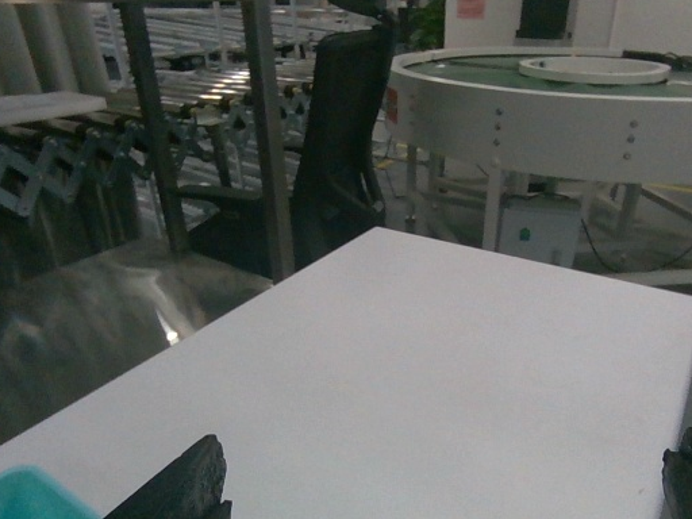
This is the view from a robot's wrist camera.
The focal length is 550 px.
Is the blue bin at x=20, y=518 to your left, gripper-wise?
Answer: yep
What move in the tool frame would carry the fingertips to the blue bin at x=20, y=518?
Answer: 22.0 centimeters left, 17.8 centimeters down, 12.9 centimeters forward
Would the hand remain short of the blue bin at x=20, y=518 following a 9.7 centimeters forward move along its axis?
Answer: yep
